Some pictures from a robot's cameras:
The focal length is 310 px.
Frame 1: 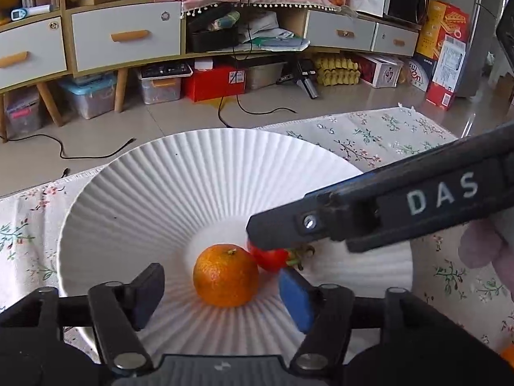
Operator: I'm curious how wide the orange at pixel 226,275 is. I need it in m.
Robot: 0.035m.
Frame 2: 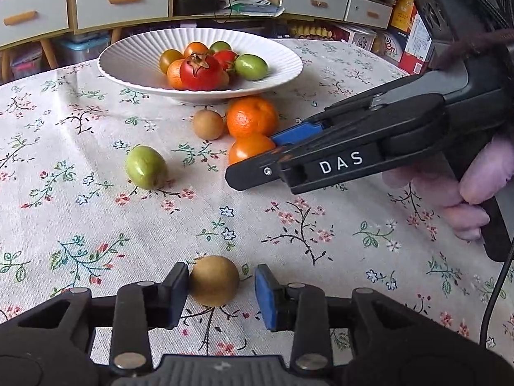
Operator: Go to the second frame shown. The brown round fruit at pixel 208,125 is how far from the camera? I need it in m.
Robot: 0.240m.
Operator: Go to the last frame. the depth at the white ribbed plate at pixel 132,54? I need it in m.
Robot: 0.304m.
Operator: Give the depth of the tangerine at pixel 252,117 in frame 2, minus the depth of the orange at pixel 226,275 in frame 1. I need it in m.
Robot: 0.078m.
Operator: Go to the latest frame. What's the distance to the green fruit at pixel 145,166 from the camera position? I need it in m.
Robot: 0.193m.
